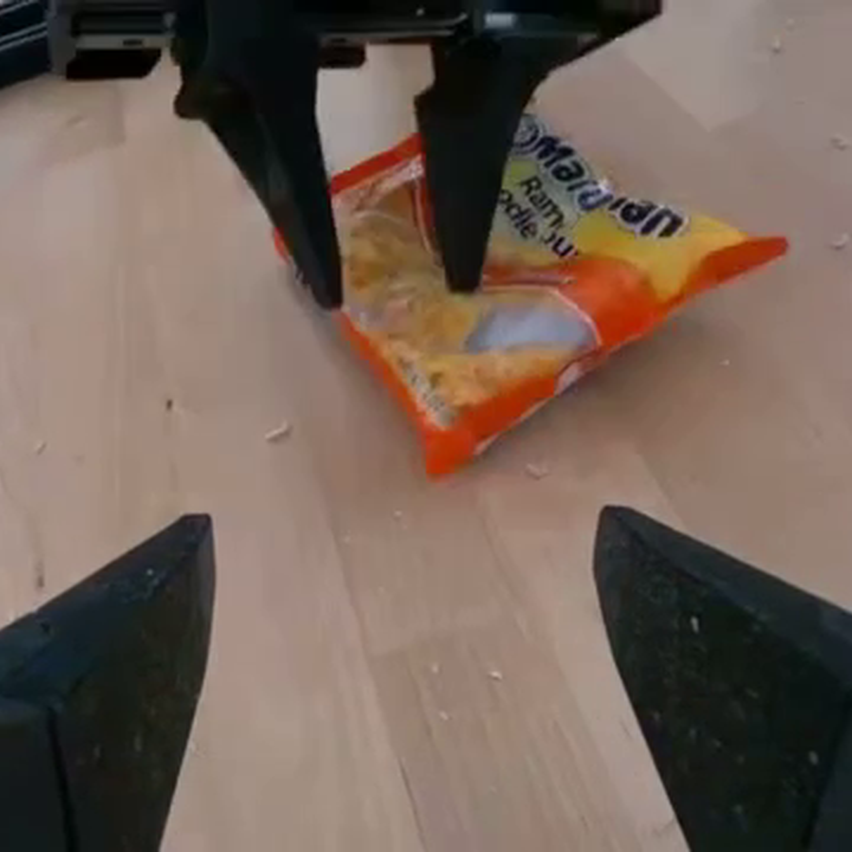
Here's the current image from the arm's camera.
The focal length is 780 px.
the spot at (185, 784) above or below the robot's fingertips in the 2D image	Below.
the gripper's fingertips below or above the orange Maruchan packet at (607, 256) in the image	Below.
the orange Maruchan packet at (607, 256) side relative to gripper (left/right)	Right.
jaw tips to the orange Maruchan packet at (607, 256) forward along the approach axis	14.9 cm.
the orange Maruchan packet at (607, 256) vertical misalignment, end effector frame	Up by 2.0 cm.
